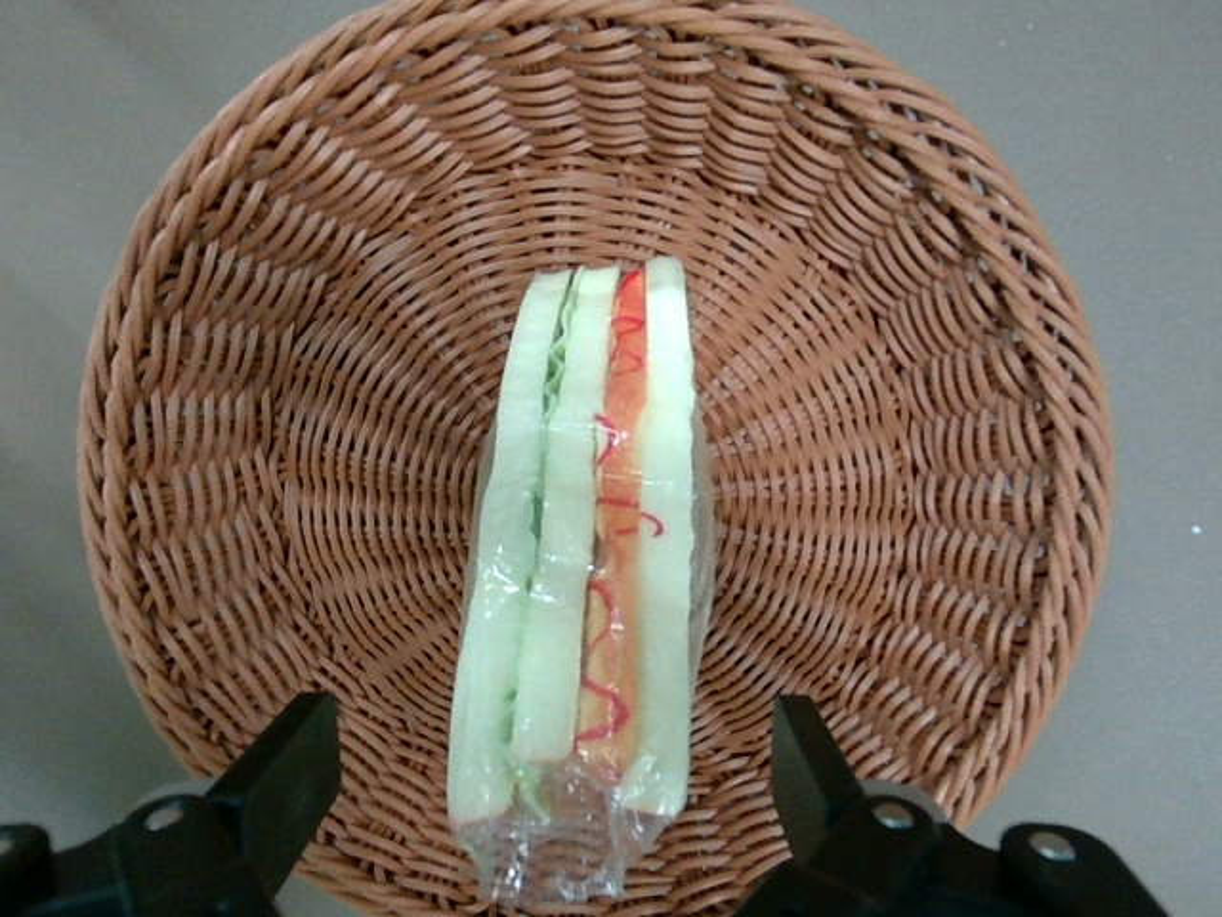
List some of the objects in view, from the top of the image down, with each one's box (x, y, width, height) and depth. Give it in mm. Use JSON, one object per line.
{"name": "brown wicker basket", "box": [78, 0, 1033, 915], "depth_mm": 249}
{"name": "wrapped sandwich", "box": [449, 258, 263, 646], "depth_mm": 163}

